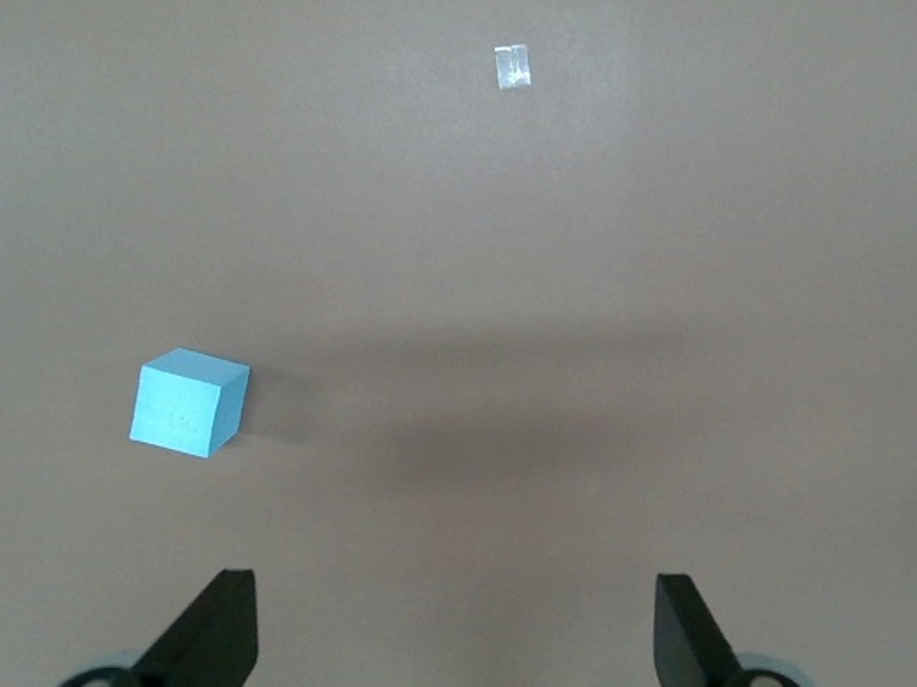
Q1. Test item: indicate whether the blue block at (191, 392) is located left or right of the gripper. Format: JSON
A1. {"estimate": "left"}

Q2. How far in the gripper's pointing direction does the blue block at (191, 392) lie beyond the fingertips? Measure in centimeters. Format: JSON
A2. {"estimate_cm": 34.3}

